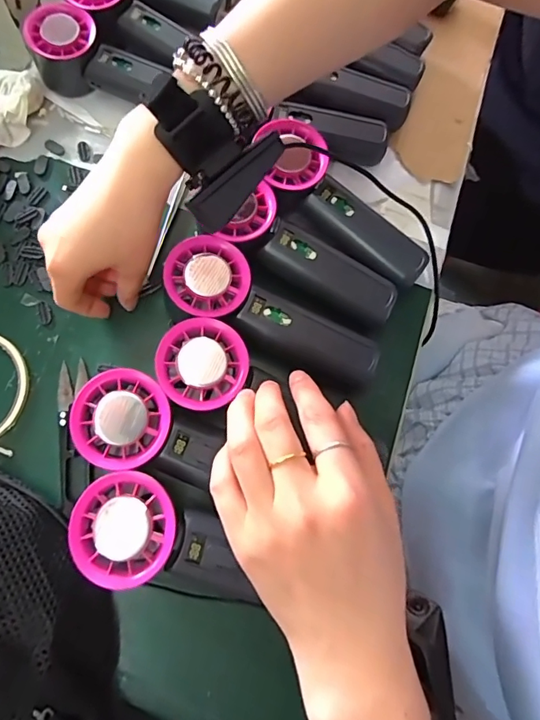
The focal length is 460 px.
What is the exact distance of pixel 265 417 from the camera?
0.232m

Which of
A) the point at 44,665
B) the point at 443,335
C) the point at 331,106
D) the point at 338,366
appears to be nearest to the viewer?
the point at 44,665

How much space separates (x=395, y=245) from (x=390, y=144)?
0.116 m

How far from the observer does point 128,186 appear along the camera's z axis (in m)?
0.242

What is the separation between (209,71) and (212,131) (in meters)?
0.030

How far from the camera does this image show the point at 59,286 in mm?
278

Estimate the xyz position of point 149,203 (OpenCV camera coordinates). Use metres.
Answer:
(-0.071, -0.092, 0.253)

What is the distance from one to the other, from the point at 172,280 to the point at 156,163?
8.1 centimetres

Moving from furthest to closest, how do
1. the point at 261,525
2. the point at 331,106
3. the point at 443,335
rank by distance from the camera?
the point at 443,335
the point at 331,106
the point at 261,525

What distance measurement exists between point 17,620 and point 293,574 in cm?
14.9

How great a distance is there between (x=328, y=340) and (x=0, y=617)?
9.53 inches

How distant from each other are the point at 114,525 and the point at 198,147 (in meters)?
0.215

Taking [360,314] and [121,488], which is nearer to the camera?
[121,488]

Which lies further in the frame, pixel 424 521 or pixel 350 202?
pixel 424 521

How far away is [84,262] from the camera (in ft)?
0.867

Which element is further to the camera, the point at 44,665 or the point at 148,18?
the point at 148,18

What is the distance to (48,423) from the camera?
318mm

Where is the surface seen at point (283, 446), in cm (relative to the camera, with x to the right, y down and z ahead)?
(0.5, 3.7, 22.4)

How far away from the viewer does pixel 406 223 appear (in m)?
0.376

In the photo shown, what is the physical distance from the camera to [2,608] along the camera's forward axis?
0.249 meters

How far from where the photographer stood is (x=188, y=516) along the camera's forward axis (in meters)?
0.284

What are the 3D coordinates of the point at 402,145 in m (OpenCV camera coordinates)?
(0.115, -0.191, 0.398)

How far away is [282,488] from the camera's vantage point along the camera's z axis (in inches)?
8.71
